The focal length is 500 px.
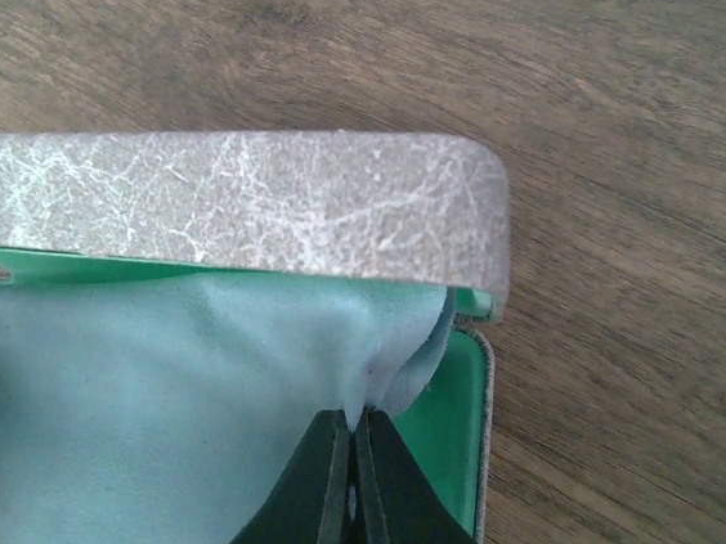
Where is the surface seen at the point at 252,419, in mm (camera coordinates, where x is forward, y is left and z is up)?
(104, 23, -31)

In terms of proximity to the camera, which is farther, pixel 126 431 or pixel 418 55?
pixel 418 55

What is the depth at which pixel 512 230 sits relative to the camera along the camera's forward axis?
133 mm

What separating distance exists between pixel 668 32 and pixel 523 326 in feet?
0.300

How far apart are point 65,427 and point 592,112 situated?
6.04 inches

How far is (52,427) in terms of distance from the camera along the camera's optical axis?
0.111 metres

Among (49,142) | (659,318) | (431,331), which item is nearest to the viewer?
(49,142)

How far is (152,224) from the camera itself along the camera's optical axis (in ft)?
0.196

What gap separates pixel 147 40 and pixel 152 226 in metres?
0.161

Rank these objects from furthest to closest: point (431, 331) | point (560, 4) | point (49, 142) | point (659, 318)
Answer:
point (560, 4), point (659, 318), point (431, 331), point (49, 142)

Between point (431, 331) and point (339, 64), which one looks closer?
point (431, 331)

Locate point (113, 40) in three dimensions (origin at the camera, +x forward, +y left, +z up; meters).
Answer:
(0.190, 0.098, 0.091)

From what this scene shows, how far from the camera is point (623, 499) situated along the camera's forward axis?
0.363 feet

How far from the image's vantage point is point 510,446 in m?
0.119

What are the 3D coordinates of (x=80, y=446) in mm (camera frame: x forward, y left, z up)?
(109, 63, -39)

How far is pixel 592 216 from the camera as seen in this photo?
0.423ft

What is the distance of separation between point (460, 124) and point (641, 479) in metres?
0.099

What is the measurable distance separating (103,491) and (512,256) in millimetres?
110

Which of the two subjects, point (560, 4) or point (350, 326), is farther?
point (560, 4)

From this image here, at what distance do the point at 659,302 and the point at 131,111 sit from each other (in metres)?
0.176

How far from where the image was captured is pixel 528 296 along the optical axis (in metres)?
0.127

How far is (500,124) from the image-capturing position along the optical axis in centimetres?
14.2

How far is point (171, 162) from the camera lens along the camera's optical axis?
0.195 ft
